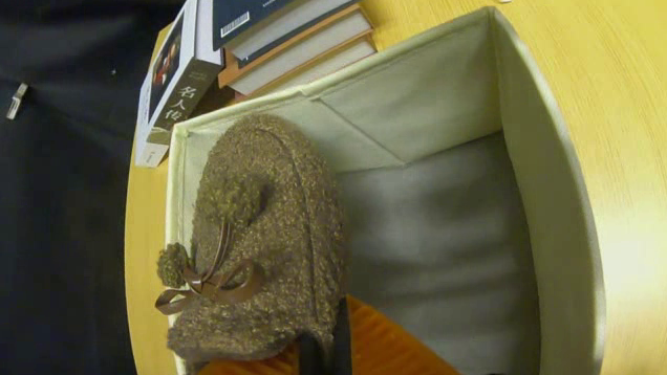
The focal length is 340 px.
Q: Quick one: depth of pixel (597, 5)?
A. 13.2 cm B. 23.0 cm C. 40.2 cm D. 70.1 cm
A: B. 23.0 cm
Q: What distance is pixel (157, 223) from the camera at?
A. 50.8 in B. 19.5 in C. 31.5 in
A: B. 19.5 in
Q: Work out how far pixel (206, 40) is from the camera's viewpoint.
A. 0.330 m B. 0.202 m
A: A. 0.330 m
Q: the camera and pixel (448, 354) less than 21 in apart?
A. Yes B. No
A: A. Yes
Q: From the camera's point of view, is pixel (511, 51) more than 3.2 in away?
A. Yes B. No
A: A. Yes
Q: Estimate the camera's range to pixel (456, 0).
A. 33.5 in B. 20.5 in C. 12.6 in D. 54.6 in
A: C. 12.6 in
